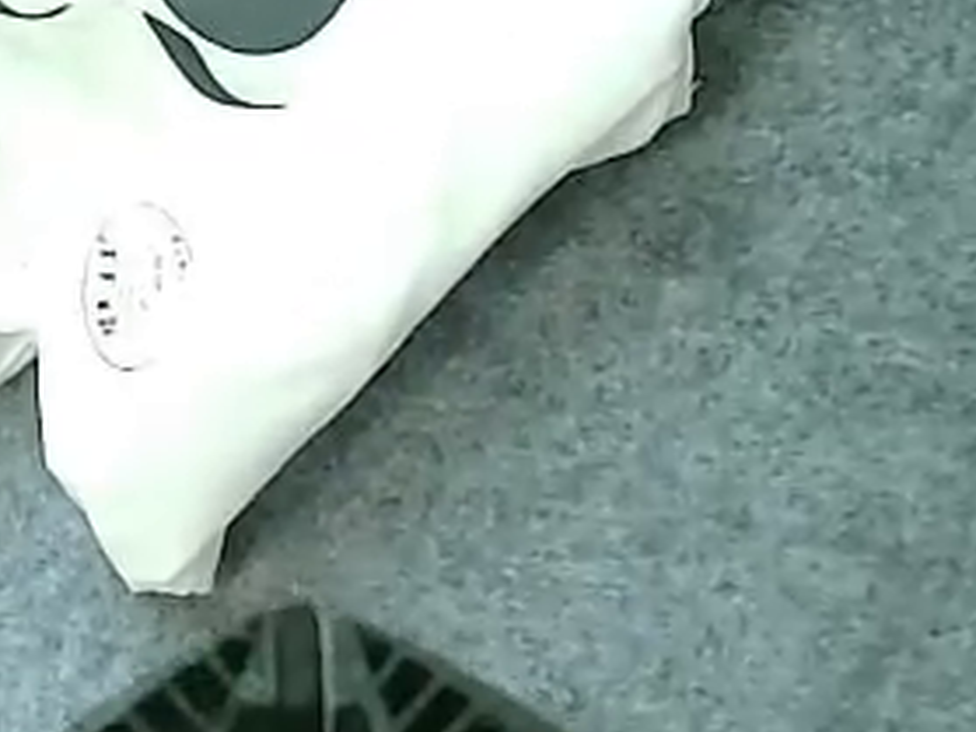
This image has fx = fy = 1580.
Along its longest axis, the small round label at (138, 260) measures 25 mm.
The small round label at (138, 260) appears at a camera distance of 244 mm.
